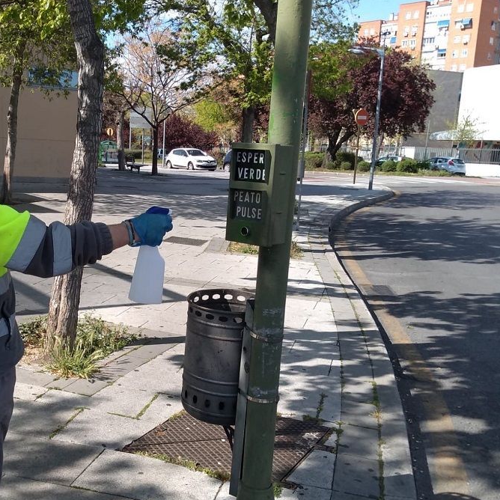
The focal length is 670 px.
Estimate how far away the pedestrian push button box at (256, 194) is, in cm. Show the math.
Endpoints: (265, 143), (259, 246)
Physical size ~ 39.4 cm
Size in pixels = sqrt((265 - 259)**2 + (246 - 143)**2) = 103 px
Distance = focal length * physical size / size in pixels = 670 * 39.4 / 103 = 256.3 cm
